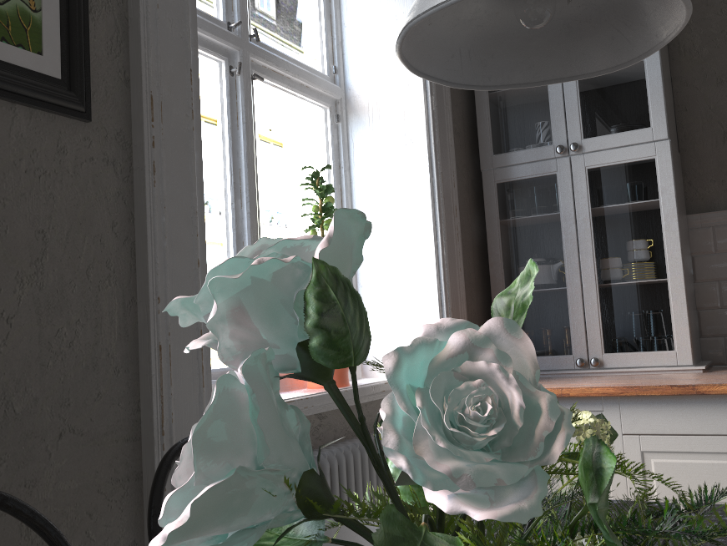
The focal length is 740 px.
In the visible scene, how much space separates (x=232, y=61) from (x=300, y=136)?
6.97 m

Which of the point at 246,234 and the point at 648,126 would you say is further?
the point at 648,126

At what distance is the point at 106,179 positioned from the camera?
1.51 meters

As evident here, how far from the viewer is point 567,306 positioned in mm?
3104

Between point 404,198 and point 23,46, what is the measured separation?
1818 millimetres

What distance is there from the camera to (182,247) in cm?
165

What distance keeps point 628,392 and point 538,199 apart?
3.34 ft

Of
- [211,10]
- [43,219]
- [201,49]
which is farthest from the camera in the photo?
[211,10]

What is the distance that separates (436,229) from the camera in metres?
2.94

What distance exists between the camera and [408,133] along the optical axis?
9.85ft

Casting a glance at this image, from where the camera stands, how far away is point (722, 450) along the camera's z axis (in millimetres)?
2379

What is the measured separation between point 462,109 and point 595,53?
7.56 feet

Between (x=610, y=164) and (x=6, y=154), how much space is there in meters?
2.39

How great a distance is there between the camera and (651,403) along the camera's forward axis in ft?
8.17

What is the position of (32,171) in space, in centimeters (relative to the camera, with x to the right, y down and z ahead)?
(-60, -19, 137)

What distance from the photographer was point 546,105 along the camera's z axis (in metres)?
3.18

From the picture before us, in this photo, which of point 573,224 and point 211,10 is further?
point 211,10

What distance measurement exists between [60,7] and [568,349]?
235cm

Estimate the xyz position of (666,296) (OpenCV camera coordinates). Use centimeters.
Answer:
(121, 9, 291)

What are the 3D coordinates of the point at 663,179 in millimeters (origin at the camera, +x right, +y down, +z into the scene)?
(1201, -373, 2923)

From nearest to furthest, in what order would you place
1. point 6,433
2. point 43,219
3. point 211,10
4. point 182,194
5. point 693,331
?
point 6,433
point 43,219
point 182,194
point 693,331
point 211,10

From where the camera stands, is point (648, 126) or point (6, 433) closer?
point (6, 433)

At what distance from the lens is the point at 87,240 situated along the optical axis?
4.79 feet
